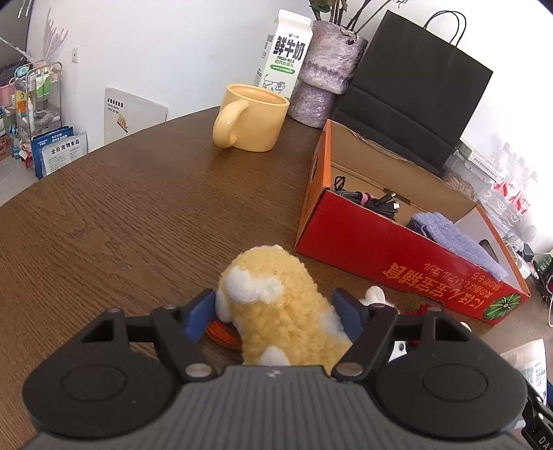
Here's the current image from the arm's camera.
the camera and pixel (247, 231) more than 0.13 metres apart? yes
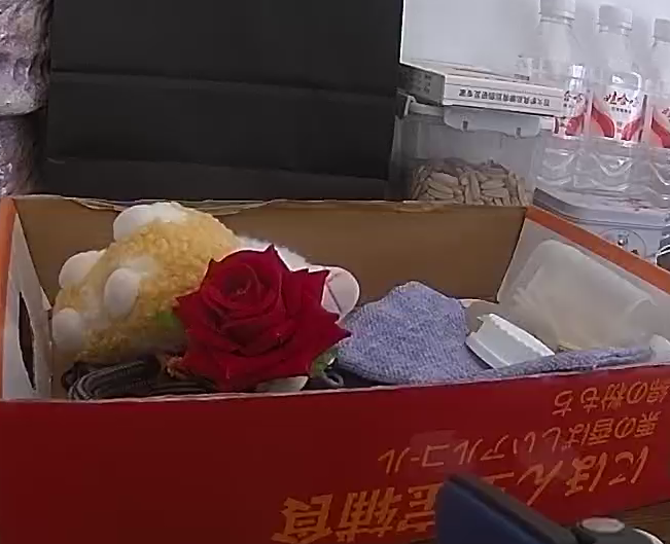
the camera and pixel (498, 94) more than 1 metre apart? no
